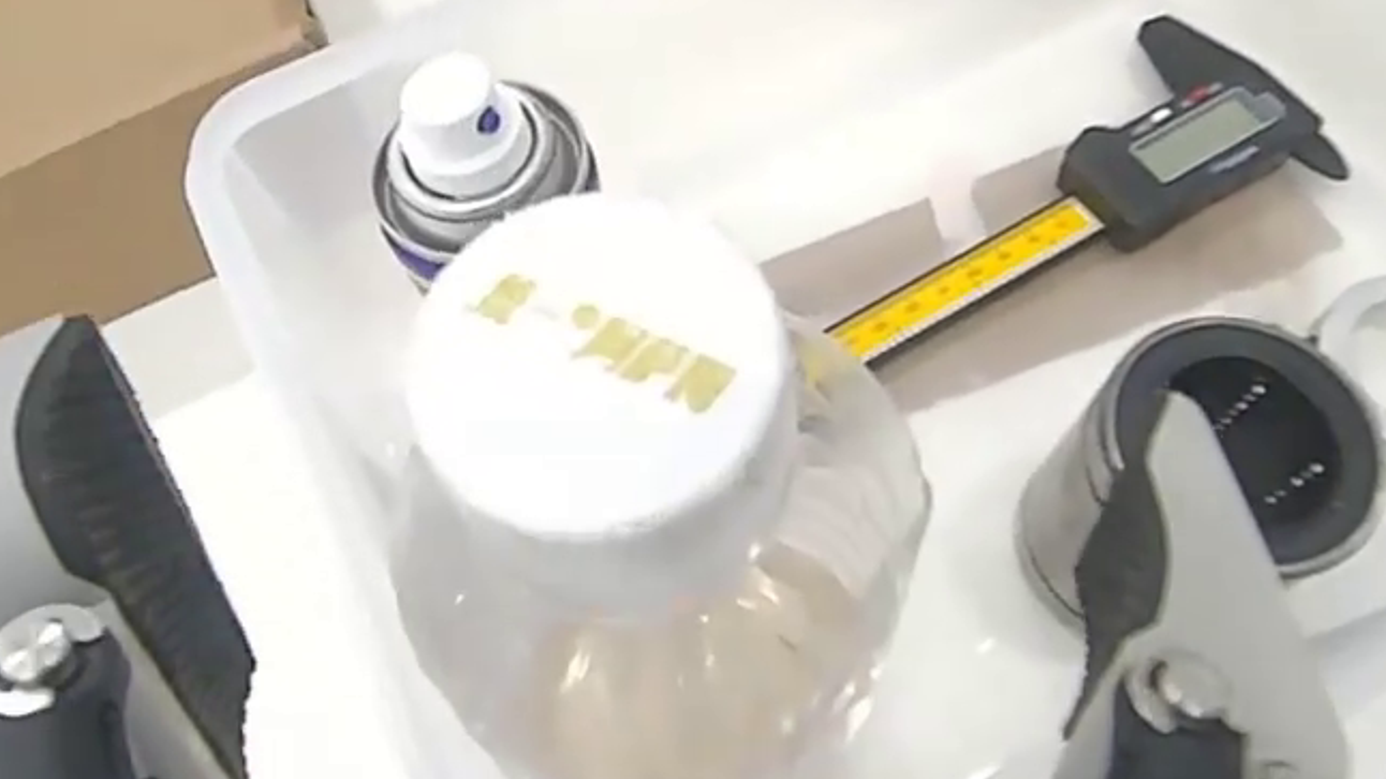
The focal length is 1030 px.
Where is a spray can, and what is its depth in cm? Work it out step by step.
Position in the image: (477, 142)
Opposite edges: (374, 201), (556, 100)
Size in pixels = sqrt((556 - 374)^2 + (201 - 100)^2) = 208 px
Physical size: about 3.9 cm
Distance = focal length * physical size / size in pixels = 1030 * 3.9 / 208 = 19.3 cm
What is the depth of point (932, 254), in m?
0.290
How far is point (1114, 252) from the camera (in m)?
0.285
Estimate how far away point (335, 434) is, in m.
0.180
